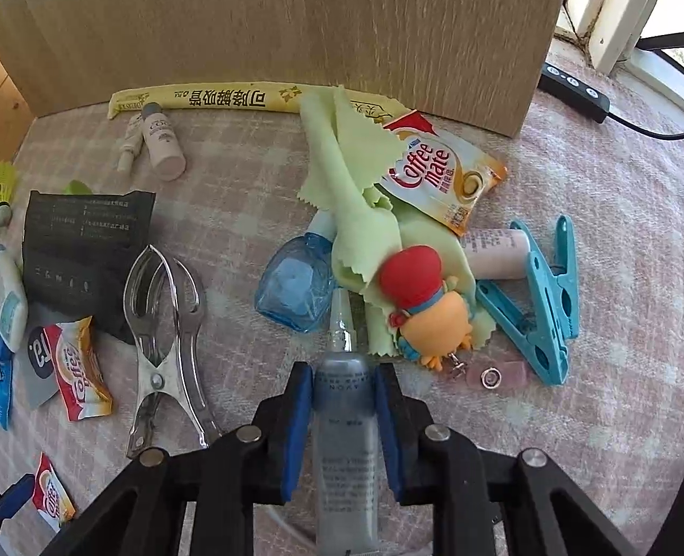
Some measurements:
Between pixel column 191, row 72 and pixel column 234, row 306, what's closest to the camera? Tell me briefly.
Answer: Pixel column 234, row 306.
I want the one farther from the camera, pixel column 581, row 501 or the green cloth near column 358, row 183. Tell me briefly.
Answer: The green cloth near column 358, row 183 is more distant.
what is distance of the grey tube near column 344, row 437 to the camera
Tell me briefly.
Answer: I'd estimate 0.110 m.
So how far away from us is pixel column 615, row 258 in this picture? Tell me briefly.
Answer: Its depth is about 0.119 m.
